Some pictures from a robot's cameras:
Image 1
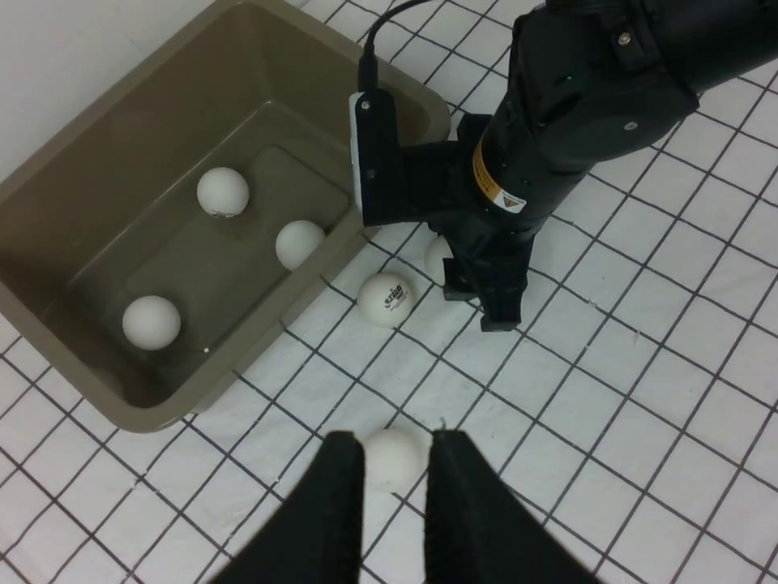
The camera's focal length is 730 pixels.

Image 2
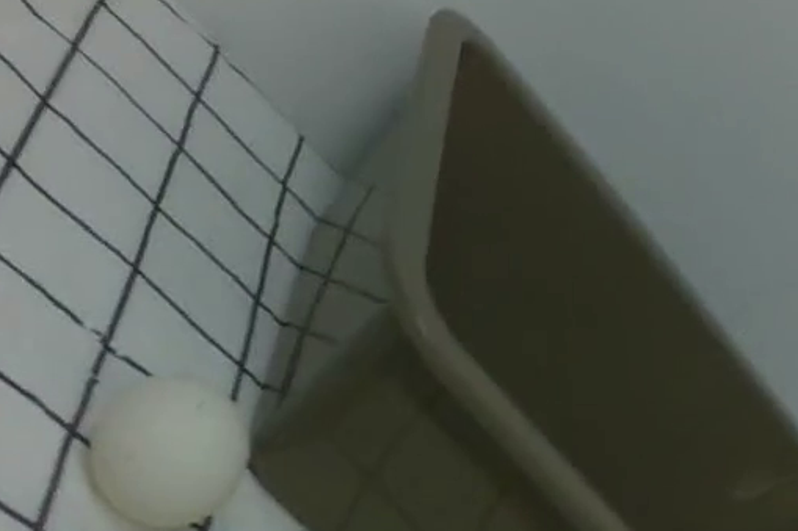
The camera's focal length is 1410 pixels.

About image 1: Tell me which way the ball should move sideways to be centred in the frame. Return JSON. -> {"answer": "right"}
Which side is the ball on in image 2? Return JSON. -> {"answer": "left"}
